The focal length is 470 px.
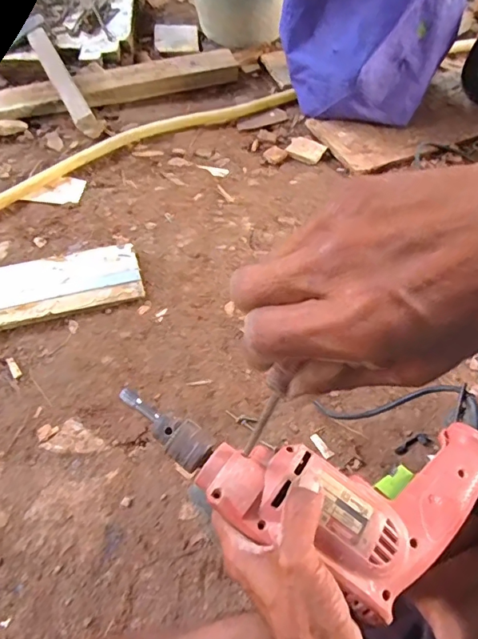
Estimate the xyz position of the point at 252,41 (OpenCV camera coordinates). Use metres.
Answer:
(0.029, -0.612, 1.040)

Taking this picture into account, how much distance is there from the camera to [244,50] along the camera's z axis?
1.013m

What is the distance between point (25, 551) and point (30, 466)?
0.089m

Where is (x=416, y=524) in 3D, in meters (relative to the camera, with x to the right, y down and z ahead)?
(0.131, 0.151, 0.348)

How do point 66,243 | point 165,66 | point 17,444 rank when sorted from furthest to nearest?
point 165,66 > point 66,243 > point 17,444

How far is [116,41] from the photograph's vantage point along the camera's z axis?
958 millimetres

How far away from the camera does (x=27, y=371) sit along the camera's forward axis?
0.599 meters

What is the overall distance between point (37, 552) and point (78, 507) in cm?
5.7

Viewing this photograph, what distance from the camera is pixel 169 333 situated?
62.0cm

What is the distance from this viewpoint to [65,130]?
860 mm

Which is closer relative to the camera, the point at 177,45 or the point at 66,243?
the point at 66,243

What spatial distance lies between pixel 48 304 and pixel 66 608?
358mm

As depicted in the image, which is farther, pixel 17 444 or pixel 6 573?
pixel 17 444

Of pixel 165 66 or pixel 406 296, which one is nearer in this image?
pixel 406 296

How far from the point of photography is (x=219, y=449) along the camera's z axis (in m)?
0.363

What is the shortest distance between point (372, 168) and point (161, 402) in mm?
552

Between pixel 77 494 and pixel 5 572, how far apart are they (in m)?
0.097

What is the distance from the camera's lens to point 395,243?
160 mm

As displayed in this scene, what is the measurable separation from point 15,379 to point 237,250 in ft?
1.154

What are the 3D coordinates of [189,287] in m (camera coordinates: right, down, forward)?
(-0.071, -0.046, 0.669)

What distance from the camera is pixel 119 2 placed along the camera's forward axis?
1.040 m

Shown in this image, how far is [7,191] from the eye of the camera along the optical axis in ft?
2.517

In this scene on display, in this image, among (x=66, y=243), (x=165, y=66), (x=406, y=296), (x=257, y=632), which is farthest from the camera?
(x=165, y=66)
